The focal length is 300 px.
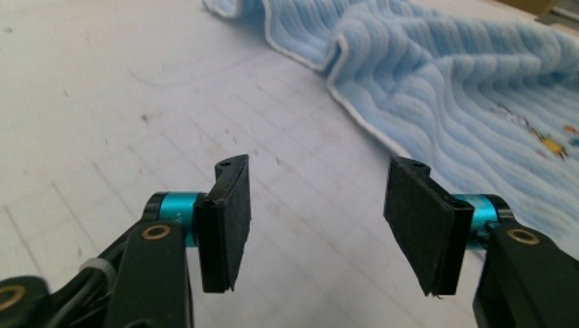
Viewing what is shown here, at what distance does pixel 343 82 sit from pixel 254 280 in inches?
6.34

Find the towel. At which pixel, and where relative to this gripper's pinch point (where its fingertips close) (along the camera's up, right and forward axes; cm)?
(466,82), offset (7.2, 13.5, 12.8)

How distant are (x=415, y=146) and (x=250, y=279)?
0.440ft

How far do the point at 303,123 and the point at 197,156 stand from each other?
73 millimetres

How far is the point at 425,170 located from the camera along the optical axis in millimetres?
92

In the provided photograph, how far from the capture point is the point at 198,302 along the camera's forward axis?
0.393 ft

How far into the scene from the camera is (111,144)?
168mm

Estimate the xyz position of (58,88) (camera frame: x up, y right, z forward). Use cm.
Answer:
(4.9, -15.2, 19.3)

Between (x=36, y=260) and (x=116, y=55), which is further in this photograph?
(x=116, y=55)

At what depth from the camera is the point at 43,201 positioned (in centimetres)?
13.9

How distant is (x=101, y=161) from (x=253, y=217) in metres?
0.09

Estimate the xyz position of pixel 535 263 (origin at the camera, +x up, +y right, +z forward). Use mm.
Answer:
(-20, 49, 58)

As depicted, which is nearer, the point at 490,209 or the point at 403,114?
the point at 490,209

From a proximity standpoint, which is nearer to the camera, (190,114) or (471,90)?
(190,114)

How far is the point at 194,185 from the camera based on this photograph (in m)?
0.16

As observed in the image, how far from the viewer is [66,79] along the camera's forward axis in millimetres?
200

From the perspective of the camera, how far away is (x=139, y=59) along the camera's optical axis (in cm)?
22.6

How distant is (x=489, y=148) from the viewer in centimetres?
20.4
